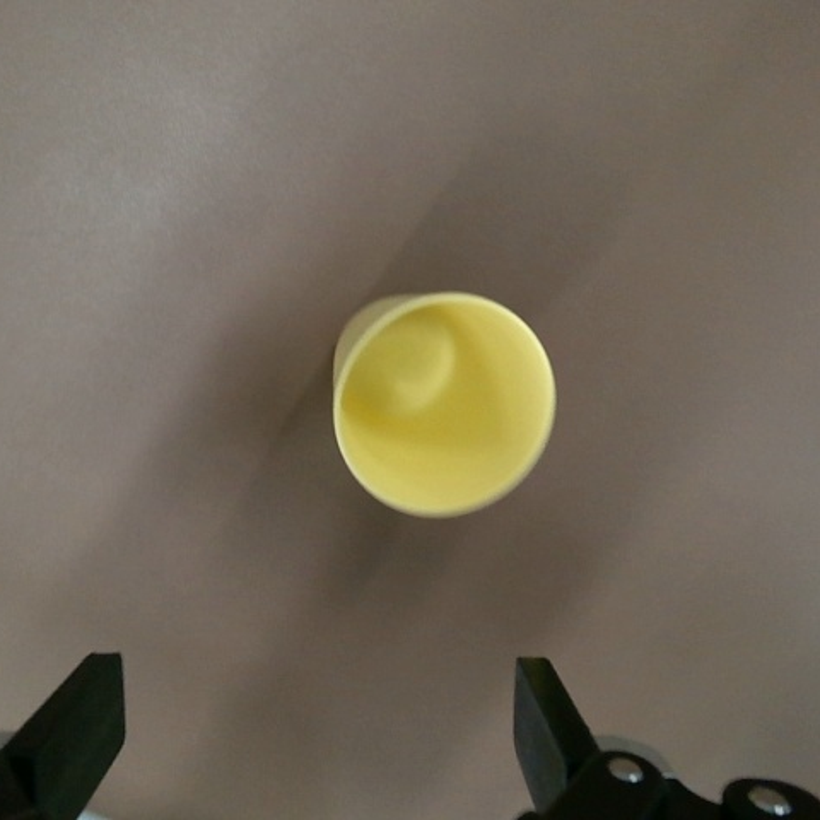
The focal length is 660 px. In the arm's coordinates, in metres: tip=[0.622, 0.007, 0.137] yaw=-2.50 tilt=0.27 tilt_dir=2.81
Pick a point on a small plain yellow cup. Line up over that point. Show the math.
Small plain yellow cup: at (445, 388)
Where the gripper would land: (290, 455)
Gap right in the picture ≈ 0.072 m
Gap up in the picture ≈ 0.029 m
Picture right, in the arm's axes = (cos(yaw), sin(yaw)) = (cos(-2.50), sin(-2.50)) = (-0.801, -0.598)
Picture up, in the arm's axes = (-sin(yaw), cos(yaw)) = (0.598, -0.801)
Move = gap right * picture right + gap up * picture up = 0.072 * (-0.801, -0.598) + 0.029 * (0.598, -0.801) = (-0.040, -0.066) m
New position = tip + move = (0.622, 0.007) + (-0.040, -0.066) = (0.582, -0.059) m
Length of the move = sqrt((-0.040)^2 + (-0.066)^2) = 0.077 m
Lined up before moving (within 0.02 m)? 0.077 >= 0.02, so no
